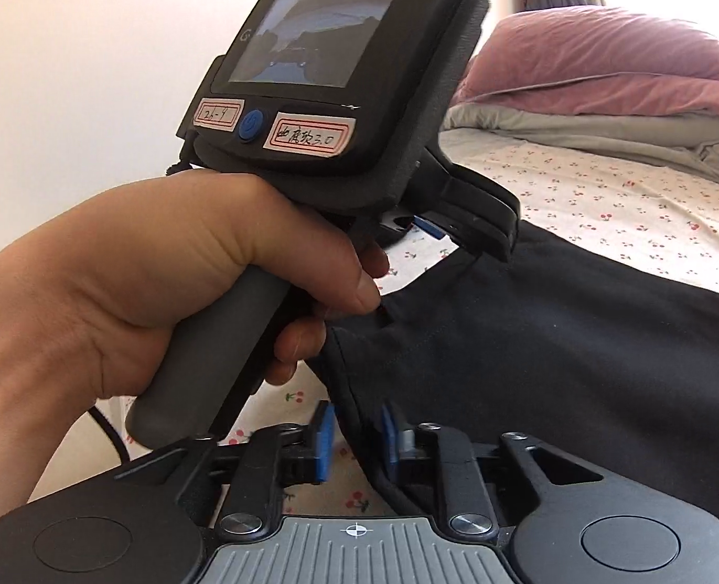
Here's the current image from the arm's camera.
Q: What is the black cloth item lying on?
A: A bed with a cherry-print sheet.
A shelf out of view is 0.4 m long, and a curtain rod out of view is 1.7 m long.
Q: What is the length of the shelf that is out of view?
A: 0.4 m
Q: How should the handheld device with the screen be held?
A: Firmly by its grip, keeping the screen clear.
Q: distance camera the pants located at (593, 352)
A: 16 centimeters
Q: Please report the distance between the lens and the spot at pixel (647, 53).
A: 46 centimeters
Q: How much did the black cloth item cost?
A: I can't tell its price from the photo.
